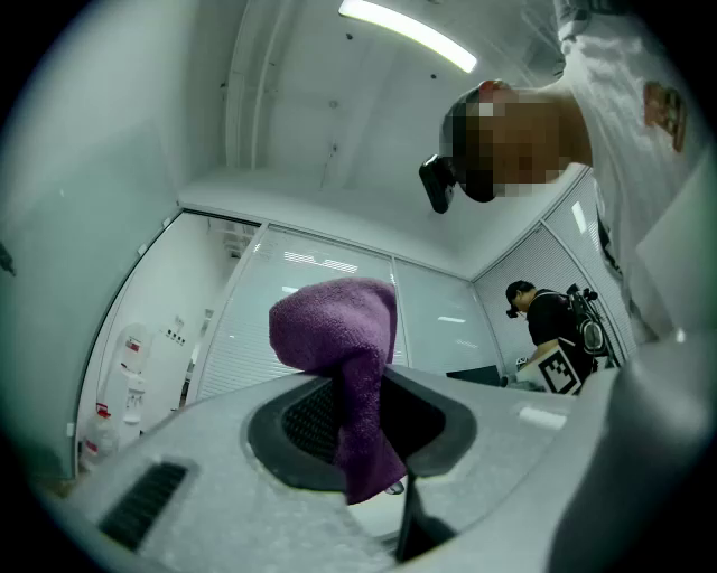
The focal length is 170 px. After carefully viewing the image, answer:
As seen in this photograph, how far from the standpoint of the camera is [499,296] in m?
1.727

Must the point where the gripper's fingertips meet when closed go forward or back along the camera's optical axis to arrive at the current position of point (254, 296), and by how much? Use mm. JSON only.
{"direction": "forward", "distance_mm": 891}

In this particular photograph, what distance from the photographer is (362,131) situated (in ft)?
5.576

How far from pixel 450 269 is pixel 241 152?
3222 millimetres

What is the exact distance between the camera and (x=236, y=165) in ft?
5.634

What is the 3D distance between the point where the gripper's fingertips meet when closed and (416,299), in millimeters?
1512

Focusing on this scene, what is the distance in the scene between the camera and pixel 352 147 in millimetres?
1864

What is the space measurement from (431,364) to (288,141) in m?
2.921

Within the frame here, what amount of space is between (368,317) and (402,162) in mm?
2604

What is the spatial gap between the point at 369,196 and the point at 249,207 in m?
1.691

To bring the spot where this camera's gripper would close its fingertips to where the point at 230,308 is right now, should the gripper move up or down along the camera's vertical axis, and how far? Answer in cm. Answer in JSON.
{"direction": "down", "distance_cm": 10.0}

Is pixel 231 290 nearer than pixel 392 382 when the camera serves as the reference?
No

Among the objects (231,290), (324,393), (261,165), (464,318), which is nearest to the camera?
(324,393)

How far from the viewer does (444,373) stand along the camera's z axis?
3.838 ft

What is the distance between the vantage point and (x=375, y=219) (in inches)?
81.38

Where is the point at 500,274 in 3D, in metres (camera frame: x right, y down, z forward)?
(1.757, -0.109, 1.757)

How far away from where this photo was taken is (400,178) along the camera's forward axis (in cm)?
217.9

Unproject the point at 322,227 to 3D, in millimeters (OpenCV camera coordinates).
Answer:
(-366, -550, 1601)

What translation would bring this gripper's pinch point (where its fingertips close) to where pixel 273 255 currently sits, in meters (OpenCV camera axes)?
(-0.678, -0.272, 1.130)

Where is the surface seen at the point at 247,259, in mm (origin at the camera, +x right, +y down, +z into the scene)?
(-827, -180, 1109)

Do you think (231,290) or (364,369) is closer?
(364,369)

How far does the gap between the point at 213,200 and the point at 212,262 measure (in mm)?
1593

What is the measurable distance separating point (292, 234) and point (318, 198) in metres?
0.740

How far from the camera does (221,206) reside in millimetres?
1268

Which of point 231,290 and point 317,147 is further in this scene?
point 317,147

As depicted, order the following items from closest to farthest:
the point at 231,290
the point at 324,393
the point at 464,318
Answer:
the point at 324,393 < the point at 231,290 < the point at 464,318

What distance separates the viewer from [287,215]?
1526 mm
